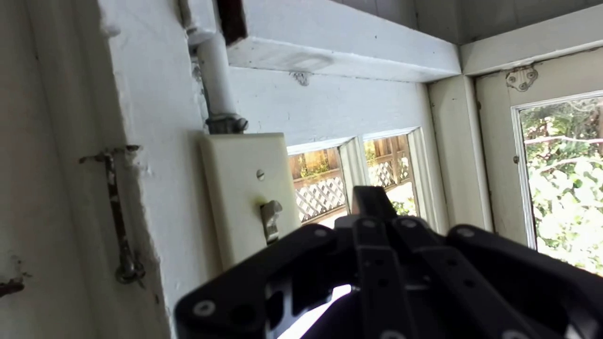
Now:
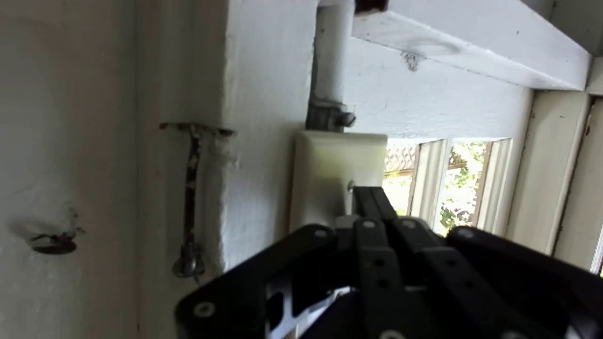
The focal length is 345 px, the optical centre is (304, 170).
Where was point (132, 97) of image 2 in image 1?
[53, 150]
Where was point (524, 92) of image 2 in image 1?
[416, 87]
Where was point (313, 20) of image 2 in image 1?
[186, 53]
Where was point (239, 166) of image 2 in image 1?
[151, 173]
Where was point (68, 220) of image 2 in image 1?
[12, 267]
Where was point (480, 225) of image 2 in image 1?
[422, 210]
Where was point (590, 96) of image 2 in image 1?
[469, 77]
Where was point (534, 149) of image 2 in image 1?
[443, 131]
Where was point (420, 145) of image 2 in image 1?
[338, 148]
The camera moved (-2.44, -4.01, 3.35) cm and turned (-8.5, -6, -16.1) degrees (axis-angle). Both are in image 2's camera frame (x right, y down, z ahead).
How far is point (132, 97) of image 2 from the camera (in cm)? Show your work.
In image 1: (53, 150)
Lens distortion: small
With the camera's turn undone = (53, 150) rotated by (8.5, 6, 16.1) degrees = (118, 39)
Shift in y = 39 - 97 = -58 px
Pixels from centre = 39 - 170 = -131 px
Depth = (focal length * move down - pixels from centre * move ahead) / shift = (345 * (-4.01) - (-131) * 3.35) / (-58) = (-1383.45 - (-438.85)) / (-58) = -944.6 / (-58) = 16.3 cm
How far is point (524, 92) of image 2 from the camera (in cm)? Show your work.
In image 1: (416, 87)
Lens distortion: small
With the camera's turn undone = (416, 87) rotated by (8.5, 6, 16.1) degrees = (491, 70)
Shift in x = 491 - 524 = -33 px
Pixels from centre = 491 - 304 = 187 px
Depth = (focal length * move right - pixels from centre * move ahead) / shift = (345 * (-2.44) - 187 * 3.35) / (-33) = (-841.8 - 626.45) / (-33) = -1468.25 / (-33) = 44.5 cm
